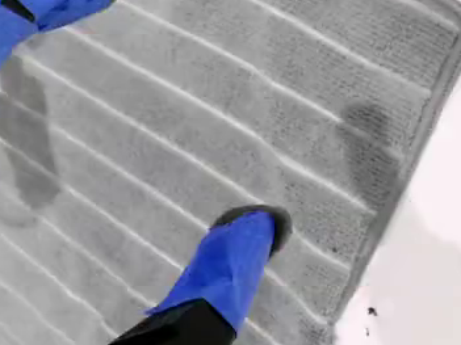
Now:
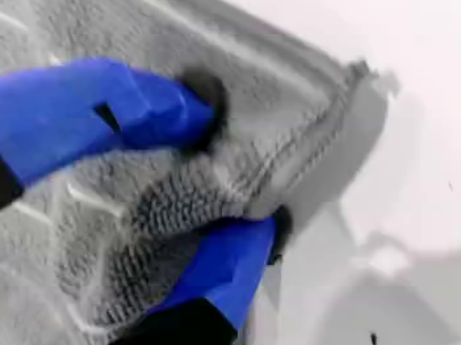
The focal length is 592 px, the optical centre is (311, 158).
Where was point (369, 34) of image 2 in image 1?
out of view
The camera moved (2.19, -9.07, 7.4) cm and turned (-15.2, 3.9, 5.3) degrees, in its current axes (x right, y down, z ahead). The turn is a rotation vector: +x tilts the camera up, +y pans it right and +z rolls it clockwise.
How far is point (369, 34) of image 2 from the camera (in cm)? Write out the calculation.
In image 1: out of view, so can't triangulate
Estimated depth ≈ 10.8 cm
